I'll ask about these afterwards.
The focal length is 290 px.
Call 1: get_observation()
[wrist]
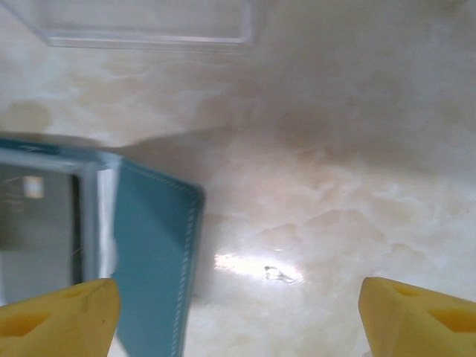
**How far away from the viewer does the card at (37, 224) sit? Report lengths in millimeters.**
155 mm

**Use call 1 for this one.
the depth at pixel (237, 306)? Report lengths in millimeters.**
169 mm

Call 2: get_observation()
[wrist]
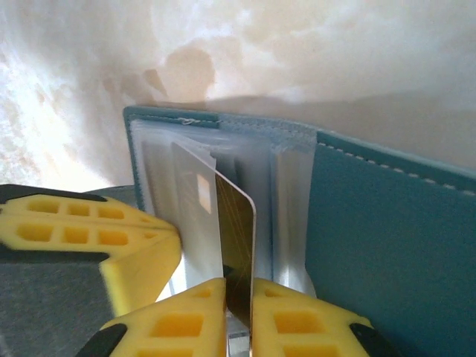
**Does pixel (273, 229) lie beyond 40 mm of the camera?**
yep

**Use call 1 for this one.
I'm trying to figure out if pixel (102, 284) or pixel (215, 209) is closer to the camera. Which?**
pixel (102, 284)

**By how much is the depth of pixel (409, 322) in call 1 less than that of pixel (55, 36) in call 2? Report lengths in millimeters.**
92 mm

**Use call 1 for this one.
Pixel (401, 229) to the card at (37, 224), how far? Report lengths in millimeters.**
193 mm

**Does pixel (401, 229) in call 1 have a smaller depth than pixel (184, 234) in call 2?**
nope

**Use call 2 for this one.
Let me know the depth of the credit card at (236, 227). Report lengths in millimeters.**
82 mm

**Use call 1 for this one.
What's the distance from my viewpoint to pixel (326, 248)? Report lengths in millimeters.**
157 mm

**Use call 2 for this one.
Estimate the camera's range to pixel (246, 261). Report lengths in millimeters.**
80 mm

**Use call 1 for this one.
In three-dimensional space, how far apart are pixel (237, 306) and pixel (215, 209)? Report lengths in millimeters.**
60 mm

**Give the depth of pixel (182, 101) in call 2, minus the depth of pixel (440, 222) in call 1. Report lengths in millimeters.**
-36 mm

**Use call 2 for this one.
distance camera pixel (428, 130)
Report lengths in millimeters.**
65 mm

